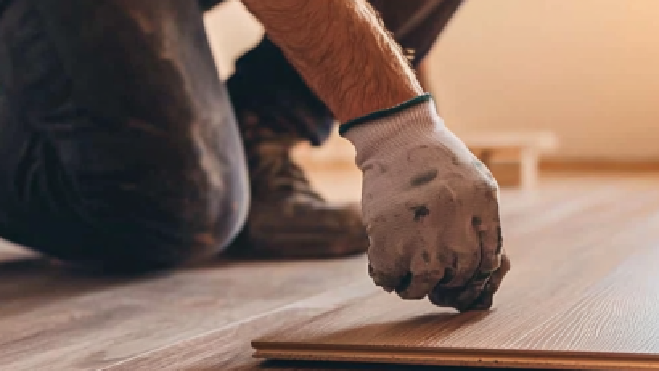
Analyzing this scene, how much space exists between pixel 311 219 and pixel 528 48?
2.93m

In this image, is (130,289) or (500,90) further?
(500,90)

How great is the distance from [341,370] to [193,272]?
2.04 ft

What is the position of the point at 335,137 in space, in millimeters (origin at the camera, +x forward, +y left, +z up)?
(4268, -27, 186)

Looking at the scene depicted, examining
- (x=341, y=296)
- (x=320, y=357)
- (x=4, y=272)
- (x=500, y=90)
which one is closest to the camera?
(x=320, y=357)

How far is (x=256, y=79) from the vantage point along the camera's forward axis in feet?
5.01

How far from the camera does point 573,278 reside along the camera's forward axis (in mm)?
1066

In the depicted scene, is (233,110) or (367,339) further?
(233,110)

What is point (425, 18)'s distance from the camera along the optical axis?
1.54m

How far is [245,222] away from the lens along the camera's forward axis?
1.49 meters

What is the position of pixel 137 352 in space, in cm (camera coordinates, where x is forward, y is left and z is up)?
(86, 15, -13)

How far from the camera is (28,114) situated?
4.11 feet

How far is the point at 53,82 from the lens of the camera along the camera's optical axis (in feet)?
4.01

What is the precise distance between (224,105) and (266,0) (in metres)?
0.43

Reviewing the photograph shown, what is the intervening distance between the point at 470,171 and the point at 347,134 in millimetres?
121

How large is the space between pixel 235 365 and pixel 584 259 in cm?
58

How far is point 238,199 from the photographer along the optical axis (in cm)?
129

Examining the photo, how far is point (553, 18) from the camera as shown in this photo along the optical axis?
13.7 feet

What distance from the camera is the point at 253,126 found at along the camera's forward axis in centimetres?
154

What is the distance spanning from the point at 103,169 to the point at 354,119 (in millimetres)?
432

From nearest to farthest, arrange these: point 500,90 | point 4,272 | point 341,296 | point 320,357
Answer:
point 320,357 < point 341,296 < point 4,272 < point 500,90

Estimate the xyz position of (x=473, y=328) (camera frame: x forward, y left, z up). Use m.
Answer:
(0.80, -0.11, -0.11)

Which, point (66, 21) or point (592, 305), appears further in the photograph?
point (66, 21)
